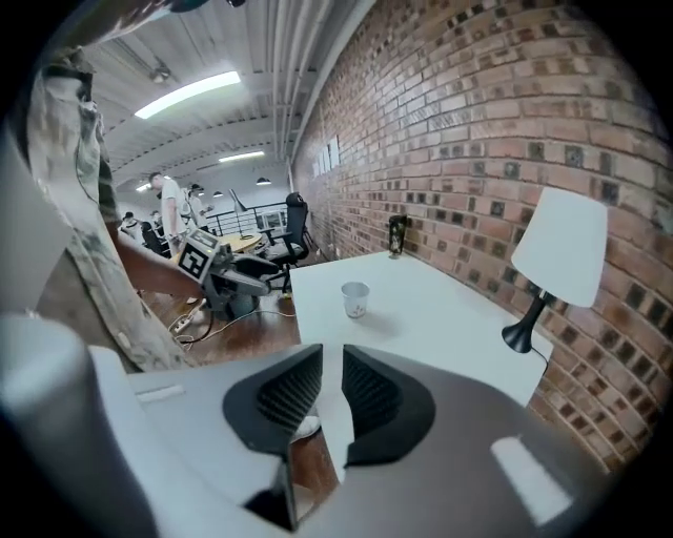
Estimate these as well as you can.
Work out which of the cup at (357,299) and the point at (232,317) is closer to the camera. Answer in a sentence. Comparing how far the cup at (357,299) and the point at (232,317) are from the camera, the nearer is the cup at (357,299).
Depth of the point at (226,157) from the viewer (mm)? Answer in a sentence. Looking through the camera, the point at (226,157) is about 3290 millimeters away.
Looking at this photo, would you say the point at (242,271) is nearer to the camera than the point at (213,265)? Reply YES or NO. NO
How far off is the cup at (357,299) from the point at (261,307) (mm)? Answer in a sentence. Taking depth into account, the point at (261,307) and the cup at (357,299) are 1638 millimeters apart.
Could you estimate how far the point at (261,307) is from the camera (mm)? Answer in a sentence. Seen from the camera, the point at (261,307) lies at a depth of 1706 millimeters.
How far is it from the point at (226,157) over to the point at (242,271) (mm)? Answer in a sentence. The segment joining the point at (226,157) and the point at (242,271) has a length of 5069 millimeters.
